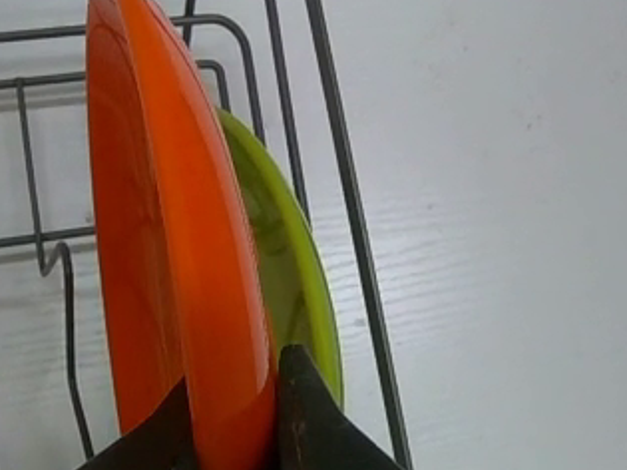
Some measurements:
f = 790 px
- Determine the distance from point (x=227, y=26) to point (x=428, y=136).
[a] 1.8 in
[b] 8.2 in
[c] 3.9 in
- c
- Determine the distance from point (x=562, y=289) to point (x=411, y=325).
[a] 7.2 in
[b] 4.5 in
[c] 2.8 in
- c
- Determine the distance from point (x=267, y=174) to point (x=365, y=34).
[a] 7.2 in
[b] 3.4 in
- a
